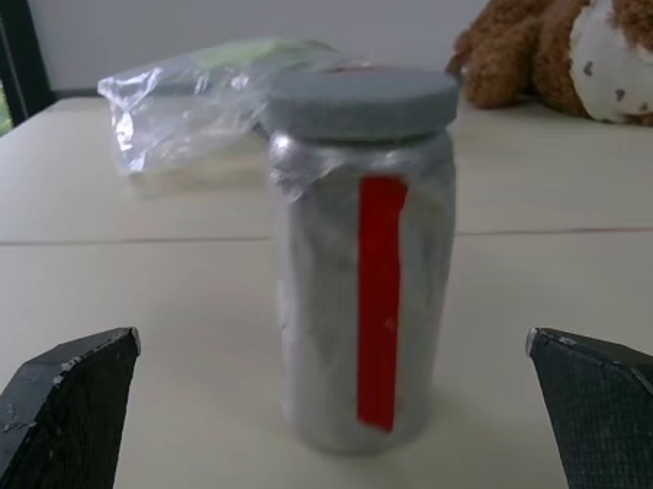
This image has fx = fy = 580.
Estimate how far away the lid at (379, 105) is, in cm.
12.9
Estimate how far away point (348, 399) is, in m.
0.16
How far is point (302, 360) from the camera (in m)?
0.16
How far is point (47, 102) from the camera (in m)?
0.67
